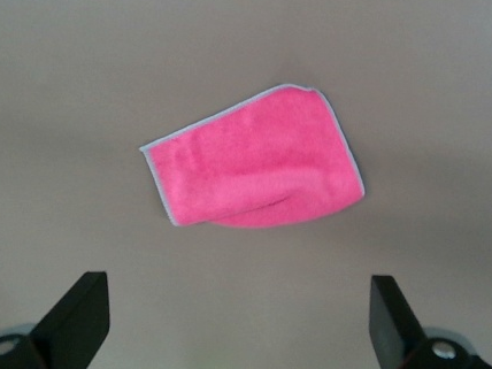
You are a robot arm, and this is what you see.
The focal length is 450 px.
sideways alignment to the towel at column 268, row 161 (centimeters) ... 0.9 to the right
remaining stroke from the gripper tips to the towel (centimeters) ... 38.2
